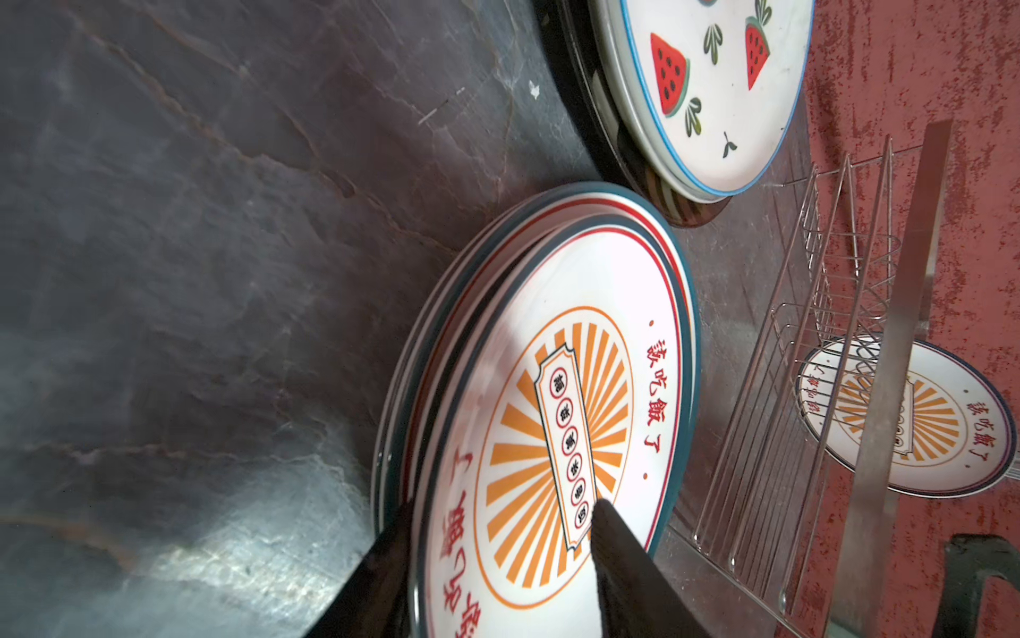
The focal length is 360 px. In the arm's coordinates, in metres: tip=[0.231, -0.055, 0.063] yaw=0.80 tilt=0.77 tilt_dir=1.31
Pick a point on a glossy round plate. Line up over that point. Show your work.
Glossy round plate: at (564, 419)
Where the gripper would land: (470, 491)
Error right in the image ≈ 0.054 m
Error up in the image ≈ 0.003 m
Image right, in the arm's axes = (cos(yaw), sin(yaw)) = (cos(0.80), sin(0.80)) = (0.697, 0.717)
Image up, in the arm's axes = (-sin(yaw), cos(yaw)) = (-0.717, 0.697)
Move = error right × image right + error up × image up = 0.054 × (0.697, 0.717) + 0.003 × (-0.717, 0.697) = (0.035, 0.041) m
Target = tip + move = (0.231, -0.055) + (0.035, 0.041) = (0.266, -0.014) m
Length of the move = √(0.035² + 0.041²) = 0.054 m
Lined up before the move (within 0.02 m)? 0.054 ≥ 0.02, so no
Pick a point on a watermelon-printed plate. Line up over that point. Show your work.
Watermelon-printed plate: at (706, 63)
Where the gripper would land: (470, 491)
Error right in the image ≈ 0.159 m
Error up in the image ≈ 0.164 m
Image right, in the arm's axes = (cos(yaw), sin(yaw)) = (cos(0.80), sin(0.80)) = (0.697, 0.717)
Image up, in the arm's axes = (-sin(yaw), cos(yaw)) = (-0.717, 0.697)
Move = error right × image right + error up × image up = 0.159 × (0.697, 0.717) + 0.164 × (-0.717, 0.697) = (-0.007, 0.228) m
Target = tip + move = (0.231, -0.055) + (-0.007, 0.228) = (0.224, 0.173) m
Length of the move = √((-0.007)² + 0.228²) = 0.228 m
Lined up before the move (within 0.02 m)? 0.228 ≥ 0.02, so no
